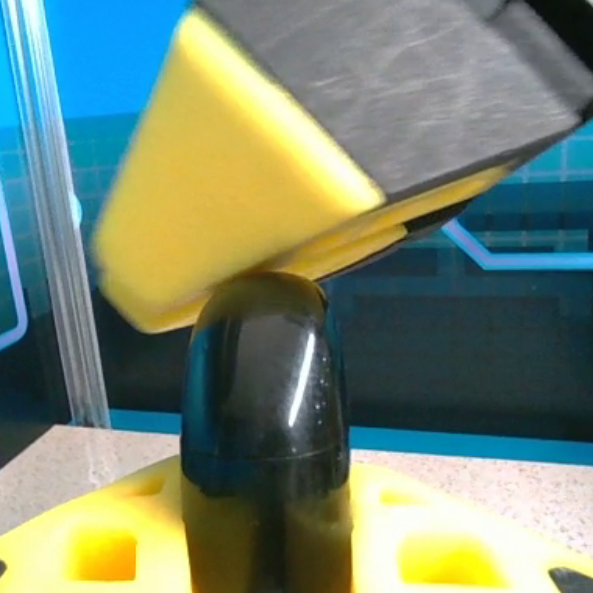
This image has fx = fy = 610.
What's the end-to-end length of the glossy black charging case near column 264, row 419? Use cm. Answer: 3.7 centimeters
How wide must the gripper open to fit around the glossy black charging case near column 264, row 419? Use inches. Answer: 0.8 inches
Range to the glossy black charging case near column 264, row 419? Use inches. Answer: 2.6 inches
